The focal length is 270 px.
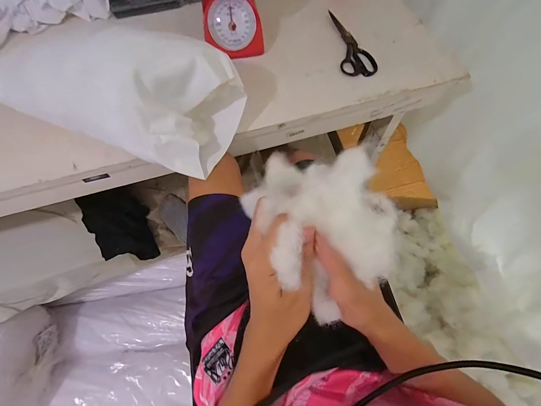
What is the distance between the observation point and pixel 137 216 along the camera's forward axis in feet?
2.63

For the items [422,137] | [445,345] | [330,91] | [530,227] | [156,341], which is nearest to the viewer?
[330,91]

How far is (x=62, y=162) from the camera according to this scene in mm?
522

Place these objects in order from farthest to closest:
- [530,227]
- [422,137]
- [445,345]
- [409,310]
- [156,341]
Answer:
[156,341], [422,137], [409,310], [445,345], [530,227]

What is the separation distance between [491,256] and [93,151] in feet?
3.35

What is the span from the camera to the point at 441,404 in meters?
0.26

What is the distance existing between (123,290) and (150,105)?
3.182ft

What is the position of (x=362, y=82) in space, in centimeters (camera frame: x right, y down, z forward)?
(21.0, -27.4, 62.2)

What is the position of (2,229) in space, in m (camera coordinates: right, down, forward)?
(-0.702, 0.070, 0.717)

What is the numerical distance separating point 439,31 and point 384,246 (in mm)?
875

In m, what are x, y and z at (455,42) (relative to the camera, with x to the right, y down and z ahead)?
(0.493, -0.429, 0.732)

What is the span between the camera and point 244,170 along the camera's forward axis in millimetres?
1008

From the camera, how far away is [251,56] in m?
0.66

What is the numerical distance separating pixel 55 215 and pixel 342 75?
83.4 centimetres

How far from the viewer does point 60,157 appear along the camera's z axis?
532mm

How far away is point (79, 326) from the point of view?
41.77 inches

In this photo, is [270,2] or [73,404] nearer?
[270,2]

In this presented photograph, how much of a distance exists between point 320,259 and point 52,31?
2.944 feet

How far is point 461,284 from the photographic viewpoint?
0.78 metres

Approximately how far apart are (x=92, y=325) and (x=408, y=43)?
1.41 meters

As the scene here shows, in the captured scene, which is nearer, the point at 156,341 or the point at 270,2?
the point at 270,2

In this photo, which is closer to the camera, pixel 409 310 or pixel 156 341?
pixel 409 310

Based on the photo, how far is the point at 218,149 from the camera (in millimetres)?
530
